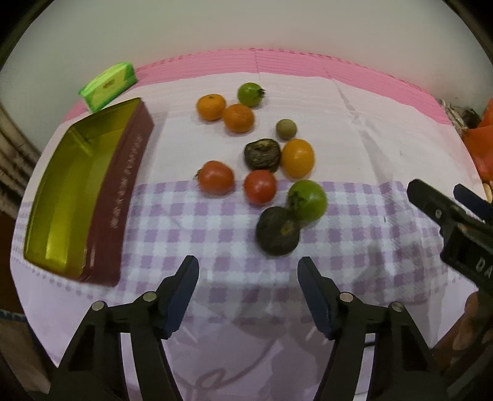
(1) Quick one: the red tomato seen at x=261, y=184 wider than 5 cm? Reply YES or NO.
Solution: NO
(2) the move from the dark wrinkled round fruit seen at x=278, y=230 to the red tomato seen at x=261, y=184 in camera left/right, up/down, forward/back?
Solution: left: 1.2 cm; up: 3.7 cm; forward: 1.8 cm
